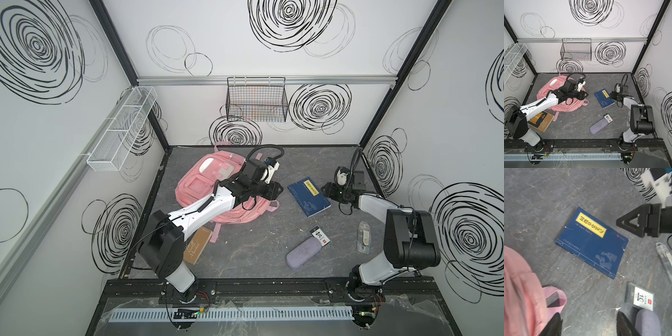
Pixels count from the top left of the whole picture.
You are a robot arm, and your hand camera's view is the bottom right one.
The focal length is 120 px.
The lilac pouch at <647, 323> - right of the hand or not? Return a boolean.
True

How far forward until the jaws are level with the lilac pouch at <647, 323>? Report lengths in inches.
4.5 inches forward.

